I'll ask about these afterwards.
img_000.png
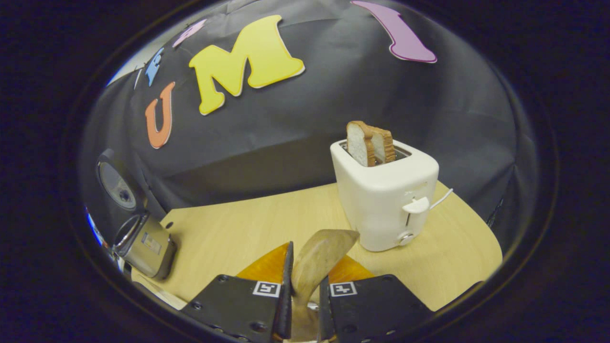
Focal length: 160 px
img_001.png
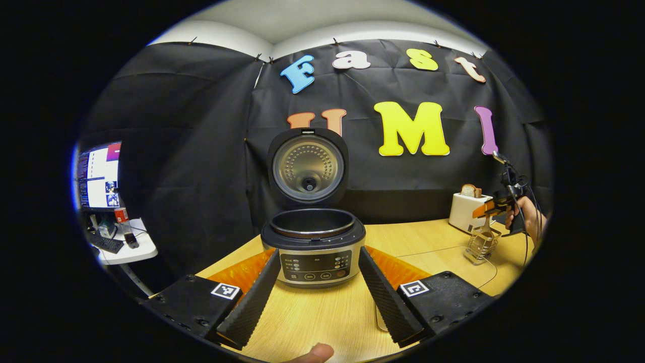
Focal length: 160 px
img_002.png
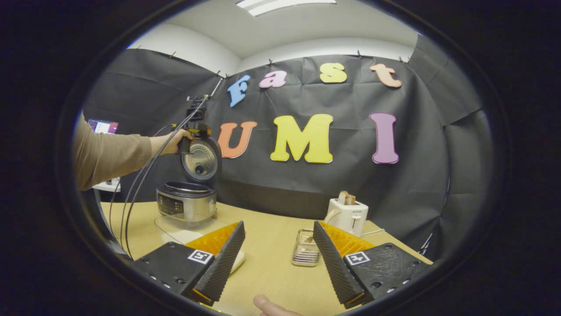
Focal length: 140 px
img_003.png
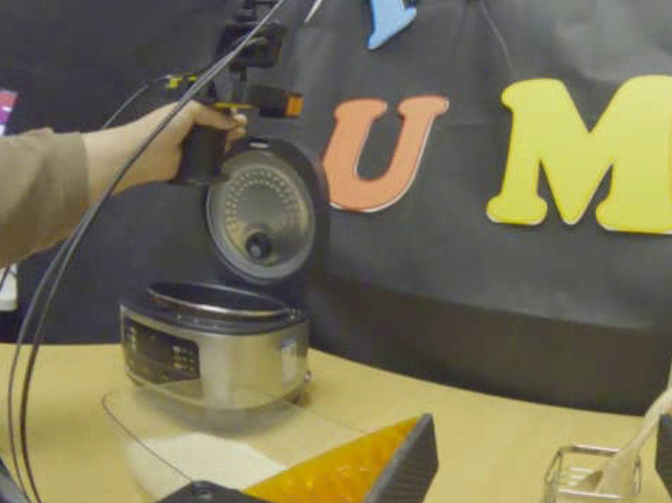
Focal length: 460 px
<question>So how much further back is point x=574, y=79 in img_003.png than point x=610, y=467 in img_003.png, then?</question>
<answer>0.438 m</answer>
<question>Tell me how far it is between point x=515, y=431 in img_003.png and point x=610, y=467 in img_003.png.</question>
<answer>0.301 m</answer>
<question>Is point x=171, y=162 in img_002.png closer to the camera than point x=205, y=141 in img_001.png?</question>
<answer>No</answer>
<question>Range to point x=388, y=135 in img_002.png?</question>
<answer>0.561 m</answer>
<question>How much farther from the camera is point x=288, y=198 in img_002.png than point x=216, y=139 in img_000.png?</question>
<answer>0.348 m</answer>
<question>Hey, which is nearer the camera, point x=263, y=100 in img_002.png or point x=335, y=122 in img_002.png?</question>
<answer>Point x=335, y=122 in img_002.png</answer>
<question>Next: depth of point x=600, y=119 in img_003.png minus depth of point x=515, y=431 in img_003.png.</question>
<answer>0.101 m</answer>
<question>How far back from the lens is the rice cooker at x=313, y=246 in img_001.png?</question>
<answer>0.220 m</answer>
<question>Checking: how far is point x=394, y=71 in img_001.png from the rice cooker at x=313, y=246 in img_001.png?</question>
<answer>0.928 m</answer>
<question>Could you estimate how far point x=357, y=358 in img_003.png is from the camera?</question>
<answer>0.960 m</answer>
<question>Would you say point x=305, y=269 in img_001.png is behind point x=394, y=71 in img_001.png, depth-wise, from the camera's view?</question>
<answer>No</answer>
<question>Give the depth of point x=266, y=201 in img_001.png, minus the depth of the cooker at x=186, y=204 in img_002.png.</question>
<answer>0.413 m</answer>
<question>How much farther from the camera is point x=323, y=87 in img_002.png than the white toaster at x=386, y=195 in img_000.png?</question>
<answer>0.610 m</answer>
